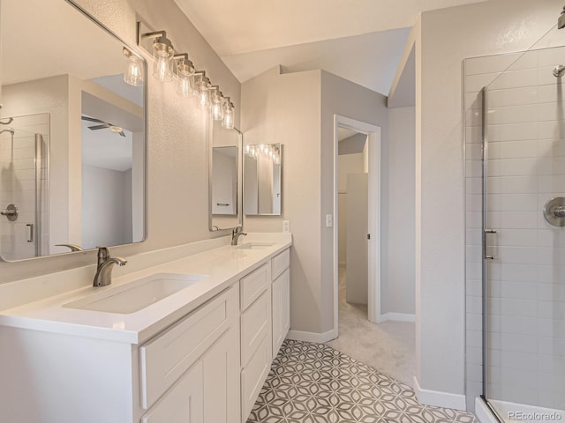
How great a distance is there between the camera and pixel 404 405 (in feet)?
5.33

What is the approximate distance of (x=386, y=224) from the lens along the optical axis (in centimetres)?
286

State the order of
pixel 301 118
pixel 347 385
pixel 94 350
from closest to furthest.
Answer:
pixel 94 350, pixel 347 385, pixel 301 118

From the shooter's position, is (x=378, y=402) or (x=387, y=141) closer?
(x=378, y=402)

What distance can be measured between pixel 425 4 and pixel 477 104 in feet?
2.25

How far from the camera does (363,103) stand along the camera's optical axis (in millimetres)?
2697

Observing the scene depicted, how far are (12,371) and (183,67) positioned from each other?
1.53 meters

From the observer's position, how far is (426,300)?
1657 mm

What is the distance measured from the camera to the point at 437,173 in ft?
5.40

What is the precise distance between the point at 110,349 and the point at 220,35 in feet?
6.70

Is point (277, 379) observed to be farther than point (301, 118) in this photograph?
No

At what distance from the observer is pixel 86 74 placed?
1053 millimetres

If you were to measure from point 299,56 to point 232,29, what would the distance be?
74 centimetres

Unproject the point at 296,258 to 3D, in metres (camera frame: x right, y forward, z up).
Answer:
(0.13, 2.43, -0.44)

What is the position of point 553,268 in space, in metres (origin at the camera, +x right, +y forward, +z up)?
(1.48, 1.44, -0.31)

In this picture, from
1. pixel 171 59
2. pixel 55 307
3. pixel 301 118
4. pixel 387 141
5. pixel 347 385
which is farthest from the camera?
pixel 387 141

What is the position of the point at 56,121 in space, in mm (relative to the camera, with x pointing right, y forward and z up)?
(-798, 931, 320)

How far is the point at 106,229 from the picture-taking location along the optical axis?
113 centimetres

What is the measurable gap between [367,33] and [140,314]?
2317 millimetres

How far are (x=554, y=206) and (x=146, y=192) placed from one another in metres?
2.15

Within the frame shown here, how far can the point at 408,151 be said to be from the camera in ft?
9.32

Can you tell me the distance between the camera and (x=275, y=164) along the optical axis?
2.50m

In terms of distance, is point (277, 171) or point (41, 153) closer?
point (41, 153)
